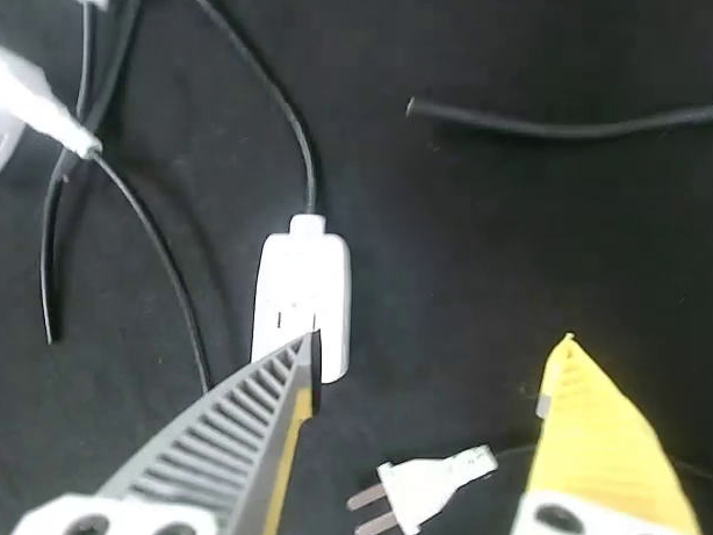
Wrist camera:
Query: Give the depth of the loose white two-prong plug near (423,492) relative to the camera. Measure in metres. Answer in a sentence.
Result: Looking through the camera, the loose white two-prong plug near (423,492) is about 0.186 meters away.
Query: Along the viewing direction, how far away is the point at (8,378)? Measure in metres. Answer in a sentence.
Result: The point at (8,378) appears at a camera distance of 0.206 meters.
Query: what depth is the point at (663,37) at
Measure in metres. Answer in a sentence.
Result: The image puts the point at (663,37) at a depth of 0.187 meters.
